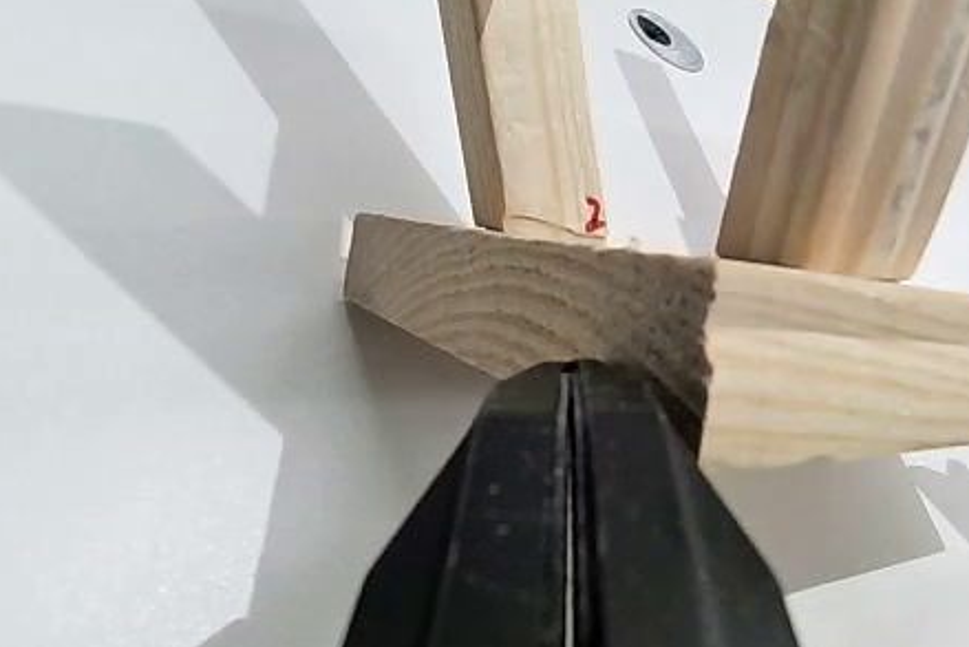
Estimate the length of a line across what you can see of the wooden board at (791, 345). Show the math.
Real size ≈ 2.5 cm
Edges: (776, 462), (801, 272)
Size in pixels = √((801 - 776)² + (462 - 272)²) = 192 px
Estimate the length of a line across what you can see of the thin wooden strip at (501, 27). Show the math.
Real size ≈ 3.5 cm
Edges: (445, 36), (574, 16)
Size in pixels = √((574 - 445)² + (36 - 16)²) = 131 px
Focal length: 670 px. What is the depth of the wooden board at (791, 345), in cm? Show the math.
Distance = focal length × real size / size in pixels = 670 × 2.5 / 192 = 8.7 cm
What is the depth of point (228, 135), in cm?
20.9
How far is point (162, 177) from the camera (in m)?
0.19
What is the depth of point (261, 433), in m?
0.16
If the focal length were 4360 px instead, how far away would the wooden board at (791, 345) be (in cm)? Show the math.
Distance = focal length × real size / size in pixels = 4360 × 2.5 / 192 = 56.8 cm
